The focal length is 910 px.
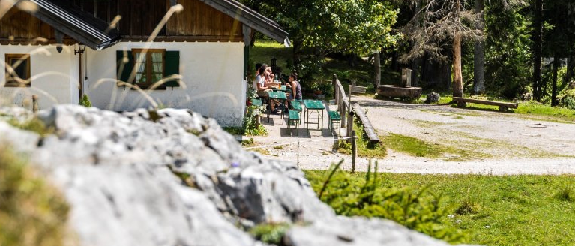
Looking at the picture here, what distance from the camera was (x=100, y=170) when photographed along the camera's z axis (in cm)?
499

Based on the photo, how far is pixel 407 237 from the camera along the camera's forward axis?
6195 mm

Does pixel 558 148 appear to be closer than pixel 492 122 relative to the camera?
Yes

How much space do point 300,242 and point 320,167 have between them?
56.6 feet

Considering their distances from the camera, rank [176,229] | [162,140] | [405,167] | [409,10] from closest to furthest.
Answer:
[176,229] < [162,140] < [405,167] < [409,10]

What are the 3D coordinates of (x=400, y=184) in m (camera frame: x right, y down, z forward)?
(2.60, 1.40, 20.74)

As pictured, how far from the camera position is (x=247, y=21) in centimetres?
2829

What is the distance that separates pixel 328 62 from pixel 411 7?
524 inches

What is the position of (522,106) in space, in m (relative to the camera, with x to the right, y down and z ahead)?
(10.85, -0.74, 41.33)

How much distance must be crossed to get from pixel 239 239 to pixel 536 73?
48765 millimetres

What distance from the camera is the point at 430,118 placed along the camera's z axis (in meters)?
36.4

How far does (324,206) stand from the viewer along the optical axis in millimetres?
7140

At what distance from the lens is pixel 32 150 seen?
4841mm

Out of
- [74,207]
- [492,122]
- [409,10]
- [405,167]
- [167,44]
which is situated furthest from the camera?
[409,10]

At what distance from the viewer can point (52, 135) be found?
582cm

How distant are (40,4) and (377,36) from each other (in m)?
16.3

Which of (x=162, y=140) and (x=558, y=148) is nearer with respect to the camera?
(x=162, y=140)

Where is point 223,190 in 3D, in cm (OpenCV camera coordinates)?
(-46, 48, 653)

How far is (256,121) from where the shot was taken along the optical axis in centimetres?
3008

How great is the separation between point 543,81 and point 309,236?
5205 centimetres

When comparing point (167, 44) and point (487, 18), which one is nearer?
point (167, 44)

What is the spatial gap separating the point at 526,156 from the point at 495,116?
32.8 feet

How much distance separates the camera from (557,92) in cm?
5535
